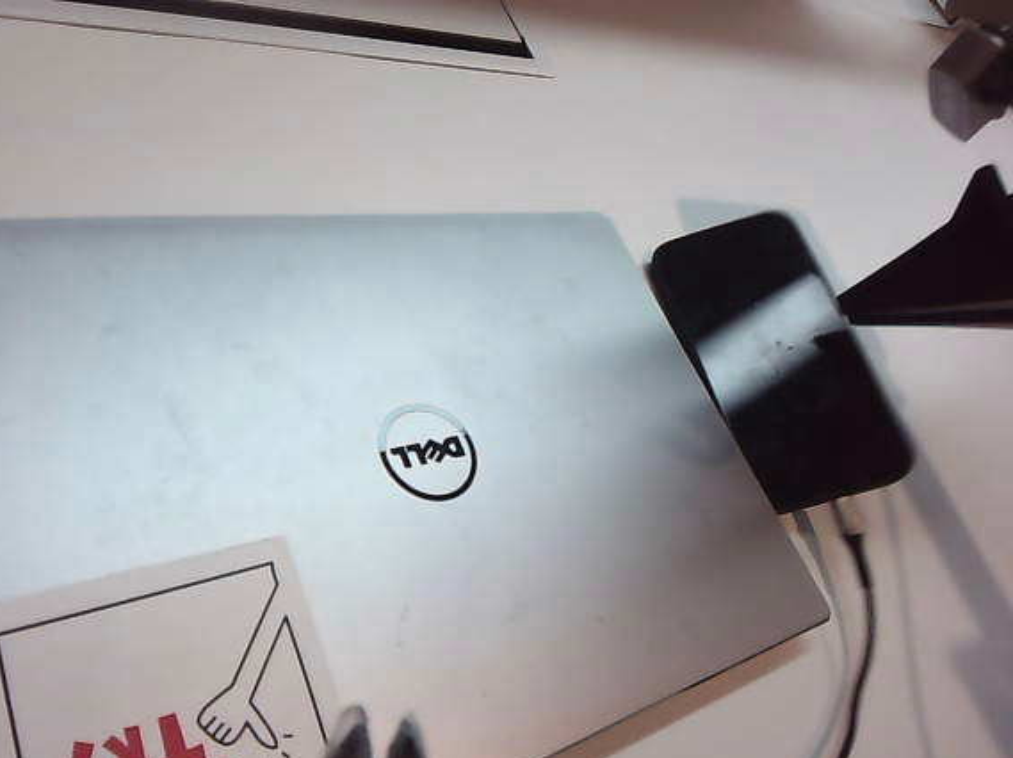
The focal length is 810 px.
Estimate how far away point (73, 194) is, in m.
0.32
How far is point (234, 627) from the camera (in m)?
0.24
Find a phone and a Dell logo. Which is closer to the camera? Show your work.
Phone: at (750, 306), depth: about 45.1 cm
Dell logo: at (426, 445), depth: about 30.5 cm
Depths: 30.5 < 45.1
Answer: Dell logo
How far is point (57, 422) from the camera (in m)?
0.25
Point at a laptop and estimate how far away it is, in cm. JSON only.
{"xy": [456, 404], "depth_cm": 32.1}
